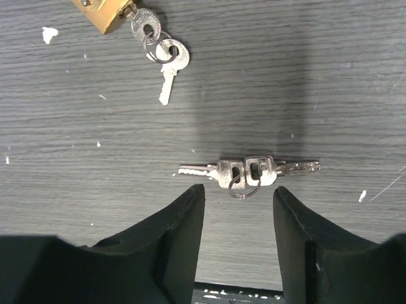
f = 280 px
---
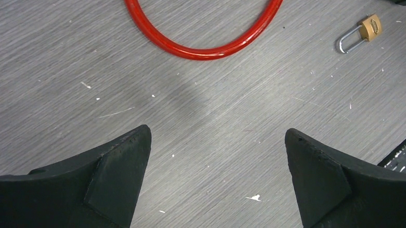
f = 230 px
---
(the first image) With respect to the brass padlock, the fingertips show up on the right side of the frame.
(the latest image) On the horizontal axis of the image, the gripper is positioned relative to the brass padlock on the left.
